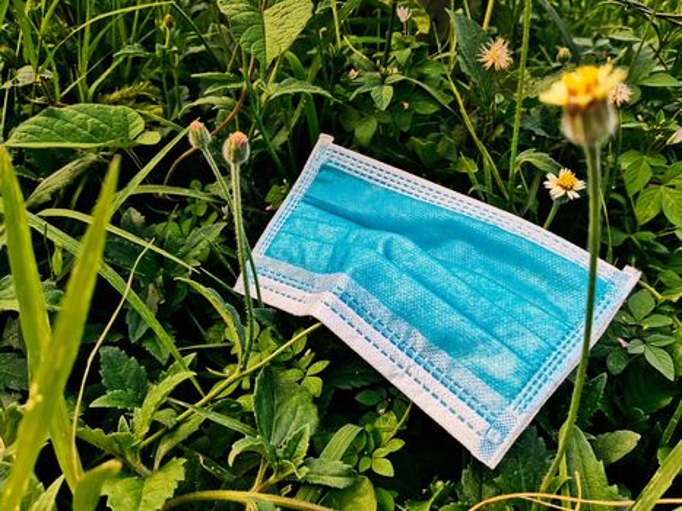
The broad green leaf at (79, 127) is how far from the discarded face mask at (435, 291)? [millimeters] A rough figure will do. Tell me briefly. It comes to 211 millimetres.
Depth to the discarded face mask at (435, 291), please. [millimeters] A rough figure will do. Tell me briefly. Close to 604 millimetres.
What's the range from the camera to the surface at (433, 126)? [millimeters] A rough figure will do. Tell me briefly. Approximately 713 millimetres.
